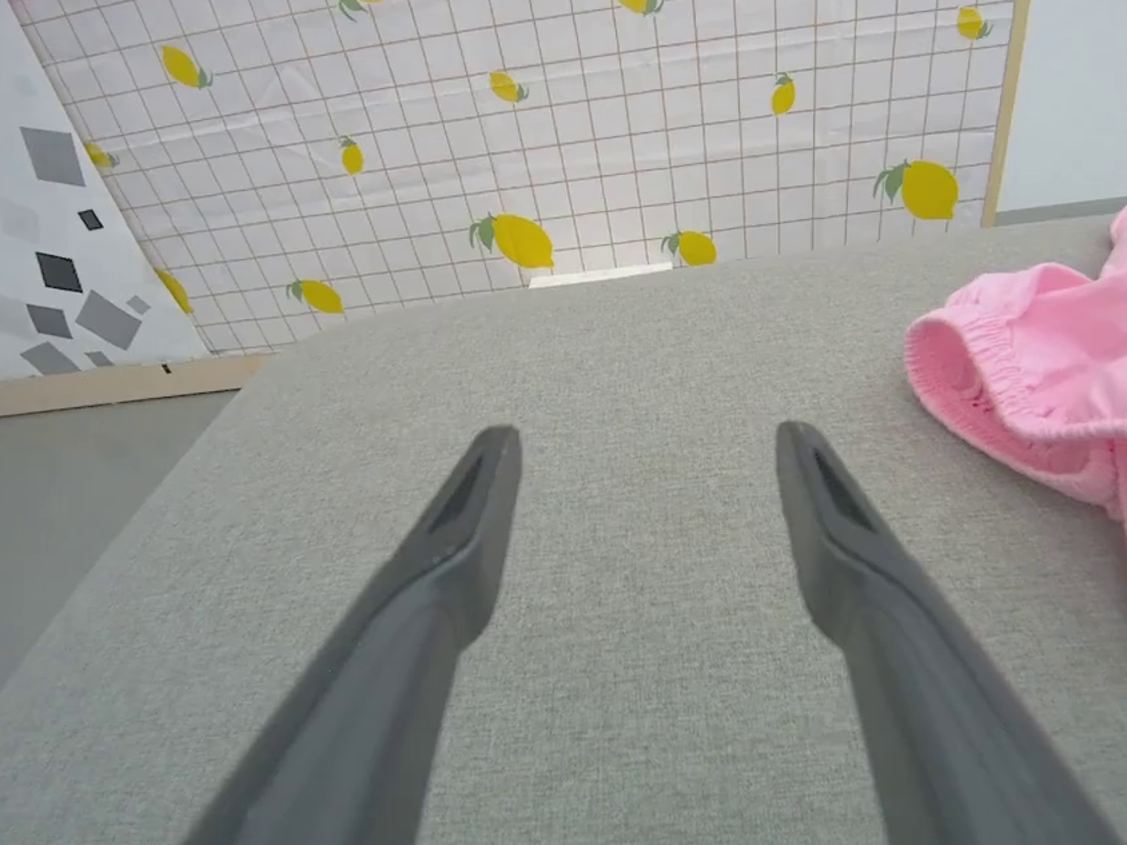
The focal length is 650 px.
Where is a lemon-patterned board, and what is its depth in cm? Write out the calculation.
Position in the image: (406, 123)
Edges: (101, 173), (1014, 15)
Span in the image = sqrt((1014 - 101)^2 + (173 - 15)^2) = 927 px
Real span: about 125.7 cm
Distance = focal length * real span / span in the image = 650 * 125.7 / 927 = 88.1 cm
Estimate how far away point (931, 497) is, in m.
0.25
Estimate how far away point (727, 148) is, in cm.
89.6
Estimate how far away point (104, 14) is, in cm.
80.1
